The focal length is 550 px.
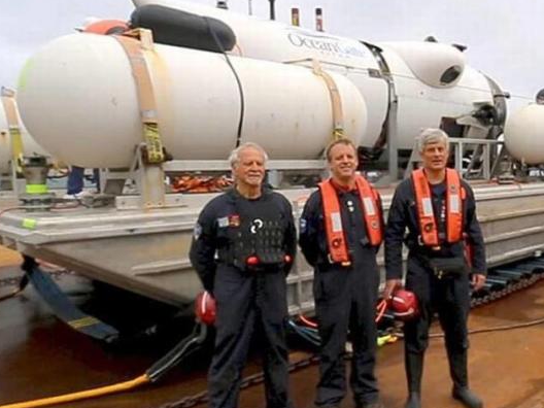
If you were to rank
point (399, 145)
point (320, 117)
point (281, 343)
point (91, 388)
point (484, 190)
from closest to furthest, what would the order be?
point (281, 343) < point (91, 388) < point (320, 117) < point (484, 190) < point (399, 145)

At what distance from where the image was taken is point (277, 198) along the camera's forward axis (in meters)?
2.95

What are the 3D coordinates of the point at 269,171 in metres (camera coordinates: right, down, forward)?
(-0.01, -0.28, 4.79)

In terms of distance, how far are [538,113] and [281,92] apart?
4634 millimetres

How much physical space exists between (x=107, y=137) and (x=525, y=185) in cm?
486

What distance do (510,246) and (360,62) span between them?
2.70 meters

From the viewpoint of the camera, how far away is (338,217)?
2.91 metres

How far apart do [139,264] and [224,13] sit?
299 cm

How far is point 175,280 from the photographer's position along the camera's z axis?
359 centimetres

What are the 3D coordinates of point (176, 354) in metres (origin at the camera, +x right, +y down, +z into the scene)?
(-0.59, 0.95, 3.53)

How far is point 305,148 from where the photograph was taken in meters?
4.42

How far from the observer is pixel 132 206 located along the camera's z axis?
12.3ft

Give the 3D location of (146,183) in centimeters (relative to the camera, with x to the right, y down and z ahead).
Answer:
(-81, -13, 371)

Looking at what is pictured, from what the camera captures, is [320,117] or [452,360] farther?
[320,117]

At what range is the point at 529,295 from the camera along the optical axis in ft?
18.0

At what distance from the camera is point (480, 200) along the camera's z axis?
17.8ft

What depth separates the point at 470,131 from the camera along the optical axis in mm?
7259

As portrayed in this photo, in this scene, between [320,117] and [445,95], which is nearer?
[320,117]

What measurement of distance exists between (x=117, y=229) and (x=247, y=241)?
3.18 ft

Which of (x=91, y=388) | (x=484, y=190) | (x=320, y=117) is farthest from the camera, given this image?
(x=484, y=190)

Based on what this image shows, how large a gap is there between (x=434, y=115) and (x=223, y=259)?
483 centimetres

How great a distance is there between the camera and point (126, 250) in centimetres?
340

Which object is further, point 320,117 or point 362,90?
point 362,90
